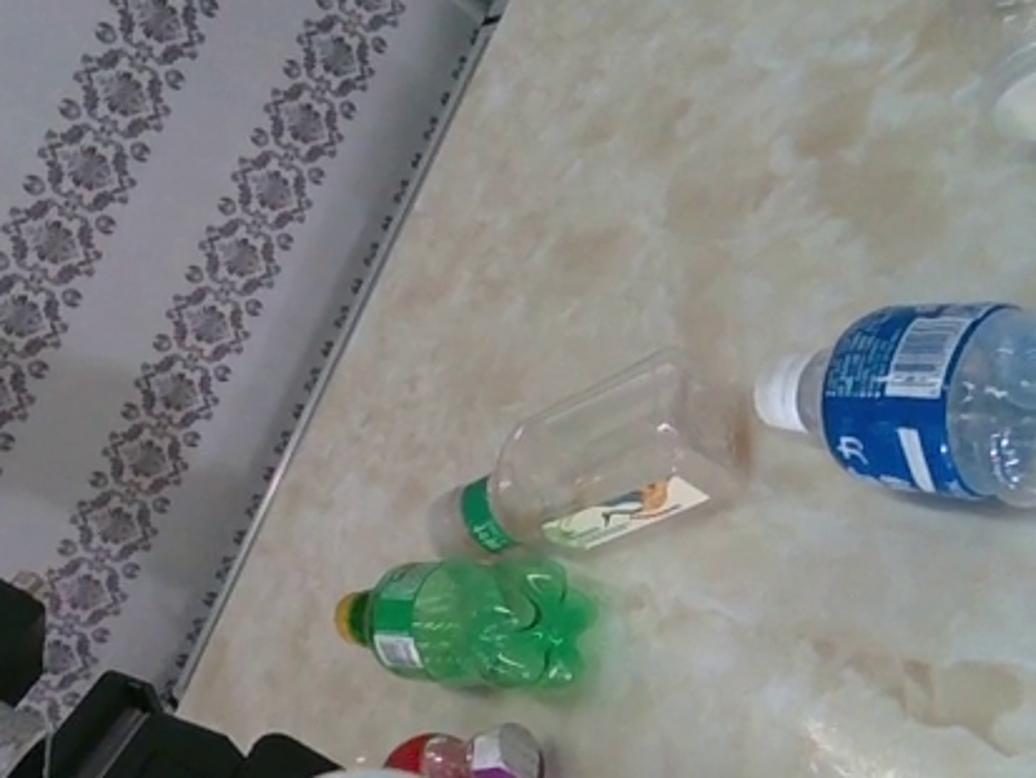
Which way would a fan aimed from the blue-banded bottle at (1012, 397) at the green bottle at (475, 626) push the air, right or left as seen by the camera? left
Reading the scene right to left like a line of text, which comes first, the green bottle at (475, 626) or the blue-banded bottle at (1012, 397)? the blue-banded bottle
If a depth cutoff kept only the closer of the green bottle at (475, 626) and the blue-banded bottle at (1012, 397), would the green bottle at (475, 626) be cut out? yes
